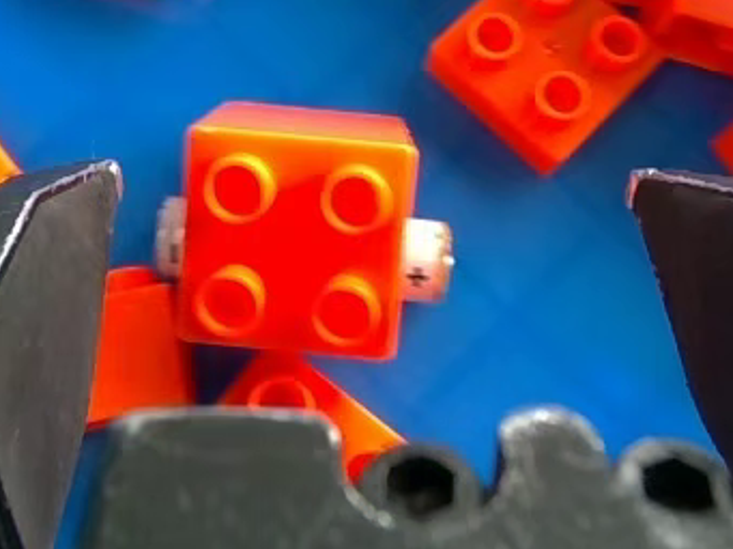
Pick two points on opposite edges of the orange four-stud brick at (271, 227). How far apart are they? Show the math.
True size ≈ 3.1 cm
Edges: (187, 220), (401, 239)
Apparent size = √((401 - 187)² + (239 - 220)²) = 215 px
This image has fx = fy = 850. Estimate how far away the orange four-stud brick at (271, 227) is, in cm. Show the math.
Distance from the camera = focal length · true size / apparent size = 850 · 3.1 / 215 = 12.3 cm
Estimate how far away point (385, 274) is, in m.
0.122
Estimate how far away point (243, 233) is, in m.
0.122
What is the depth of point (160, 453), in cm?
5.2
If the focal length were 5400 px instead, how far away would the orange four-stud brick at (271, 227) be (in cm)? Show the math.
Distance from the camera = focal length · true size / apparent size = 5400 · 3.1 / 215 = 77.9 cm
